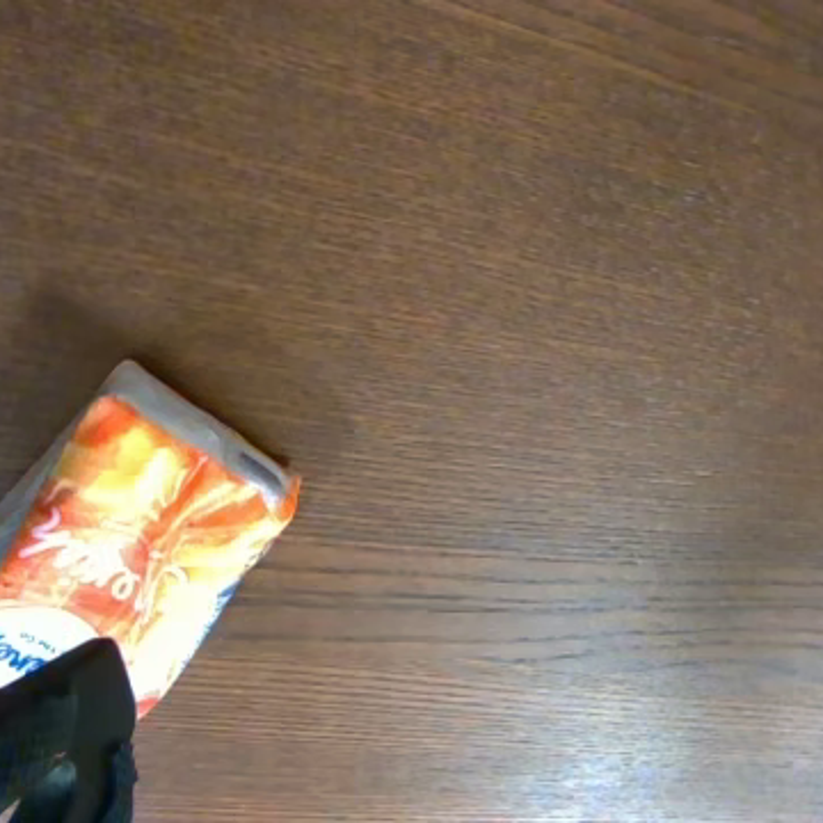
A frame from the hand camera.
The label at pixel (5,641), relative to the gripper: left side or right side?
left

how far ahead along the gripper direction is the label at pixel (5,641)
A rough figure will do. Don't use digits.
fifty-four millimetres

